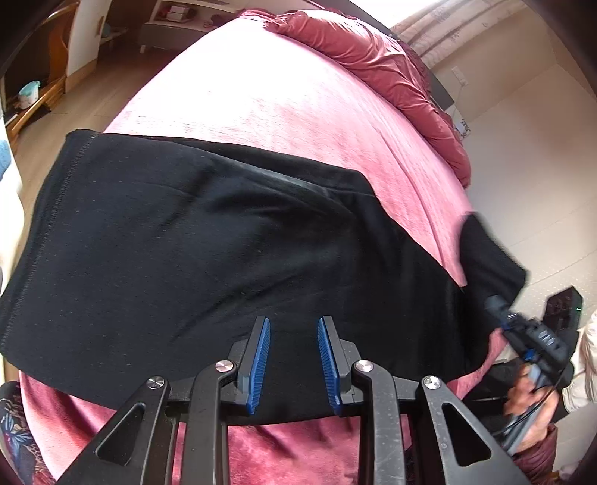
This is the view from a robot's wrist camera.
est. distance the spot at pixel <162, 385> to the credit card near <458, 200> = Not found
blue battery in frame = No
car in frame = No
